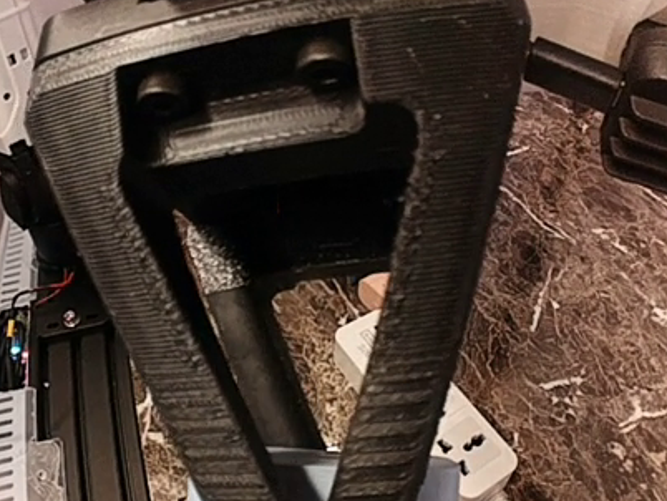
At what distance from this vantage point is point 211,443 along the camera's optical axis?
0.218ft

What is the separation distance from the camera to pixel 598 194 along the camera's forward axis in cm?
59.3

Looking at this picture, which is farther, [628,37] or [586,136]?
[586,136]

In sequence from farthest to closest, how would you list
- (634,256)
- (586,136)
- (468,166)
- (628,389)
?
(586,136) > (634,256) > (628,389) > (468,166)

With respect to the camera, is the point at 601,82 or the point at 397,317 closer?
the point at 397,317

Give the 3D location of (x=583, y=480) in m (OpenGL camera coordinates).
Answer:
(0.179, -0.160, -0.355)

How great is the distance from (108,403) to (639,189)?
23.55 inches

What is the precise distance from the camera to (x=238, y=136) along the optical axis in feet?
0.23

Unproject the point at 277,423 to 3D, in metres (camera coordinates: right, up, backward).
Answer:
(-0.010, -0.032, -0.102)

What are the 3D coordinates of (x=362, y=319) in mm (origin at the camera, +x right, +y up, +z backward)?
(21, -51, -418)

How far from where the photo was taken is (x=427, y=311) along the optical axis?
0.06 m

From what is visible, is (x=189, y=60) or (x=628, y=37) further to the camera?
(x=628, y=37)

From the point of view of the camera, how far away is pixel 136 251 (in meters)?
0.07

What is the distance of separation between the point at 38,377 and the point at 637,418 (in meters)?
0.48

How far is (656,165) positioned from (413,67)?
64mm

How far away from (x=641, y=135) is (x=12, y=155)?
1.323ft

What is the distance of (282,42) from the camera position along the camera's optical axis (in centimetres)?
6.5

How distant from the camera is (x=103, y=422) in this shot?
38.0 cm

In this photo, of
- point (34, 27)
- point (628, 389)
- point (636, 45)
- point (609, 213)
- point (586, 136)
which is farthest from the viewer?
point (586, 136)

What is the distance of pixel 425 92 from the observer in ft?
0.20

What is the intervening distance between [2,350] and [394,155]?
0.46 meters

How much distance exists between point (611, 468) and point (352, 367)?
207 millimetres

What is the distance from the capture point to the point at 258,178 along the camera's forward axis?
0.250ft
